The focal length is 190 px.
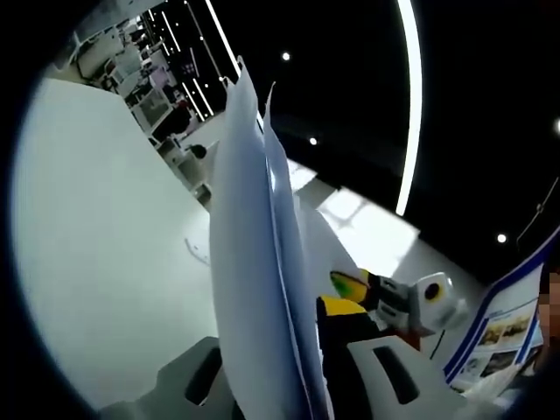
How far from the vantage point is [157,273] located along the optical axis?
0.166 m

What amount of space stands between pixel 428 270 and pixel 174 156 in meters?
4.052

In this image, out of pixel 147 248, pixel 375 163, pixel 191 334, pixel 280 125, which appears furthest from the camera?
pixel 280 125

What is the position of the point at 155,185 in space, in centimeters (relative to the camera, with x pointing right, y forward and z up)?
(-36.7, 37.1, 6.6)

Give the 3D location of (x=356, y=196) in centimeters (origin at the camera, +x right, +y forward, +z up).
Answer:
(112.0, 335.1, 26.6)

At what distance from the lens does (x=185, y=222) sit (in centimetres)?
42.8

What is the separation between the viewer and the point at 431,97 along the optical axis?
1326mm

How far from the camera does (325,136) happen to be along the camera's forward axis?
3238mm

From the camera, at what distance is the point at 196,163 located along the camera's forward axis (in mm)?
2124

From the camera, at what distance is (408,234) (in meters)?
2.573

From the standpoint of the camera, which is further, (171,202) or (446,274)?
(446,274)

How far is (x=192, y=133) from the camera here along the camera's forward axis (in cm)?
448.4

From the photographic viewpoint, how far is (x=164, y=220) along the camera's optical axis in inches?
11.89

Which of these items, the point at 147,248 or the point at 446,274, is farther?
the point at 446,274

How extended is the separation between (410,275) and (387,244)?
62.8 cm

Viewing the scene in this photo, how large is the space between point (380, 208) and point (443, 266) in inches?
59.76

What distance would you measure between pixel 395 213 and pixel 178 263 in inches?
128.28
